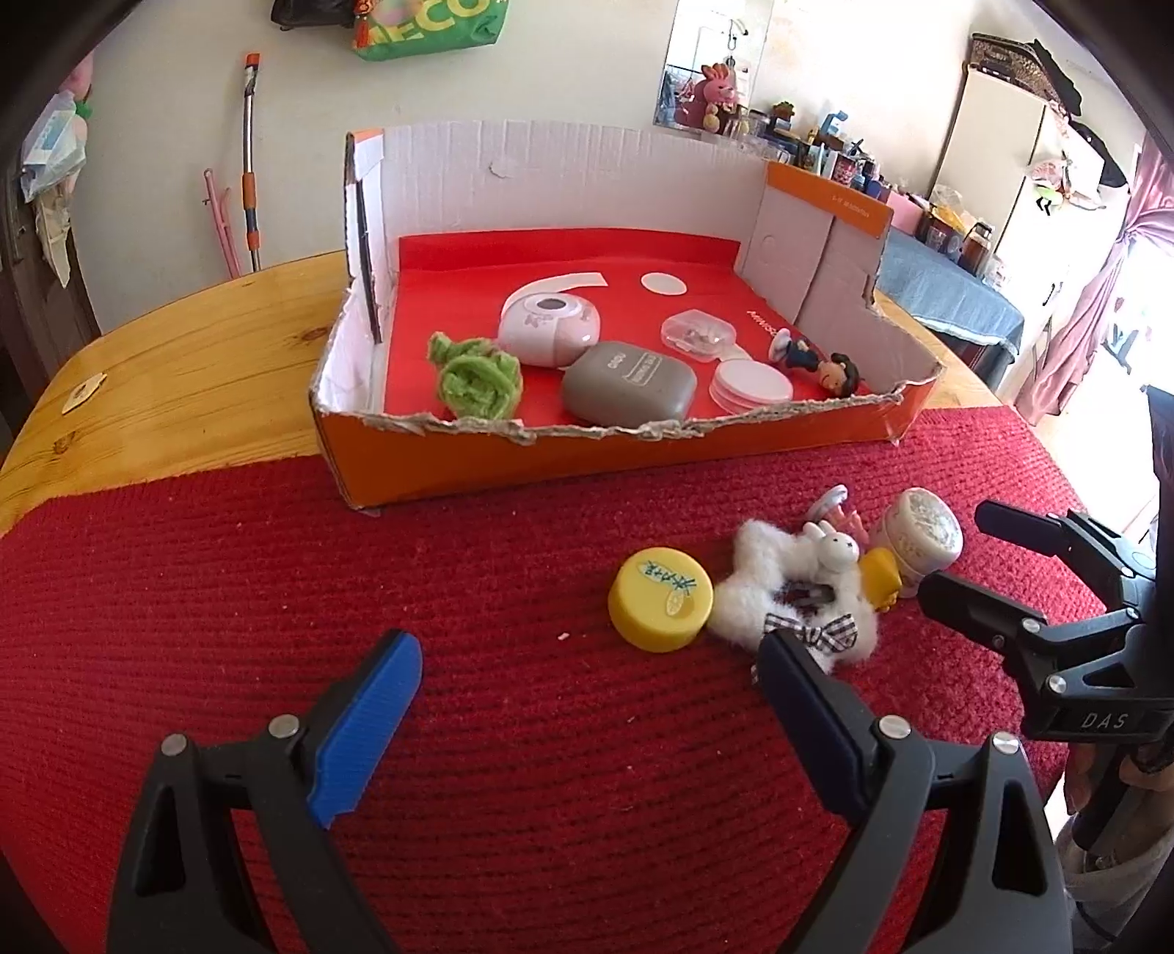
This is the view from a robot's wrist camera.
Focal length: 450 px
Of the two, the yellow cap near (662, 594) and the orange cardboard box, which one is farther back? The orange cardboard box
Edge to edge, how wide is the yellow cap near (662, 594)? 3 cm
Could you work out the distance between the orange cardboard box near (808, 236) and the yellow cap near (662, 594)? 28 cm
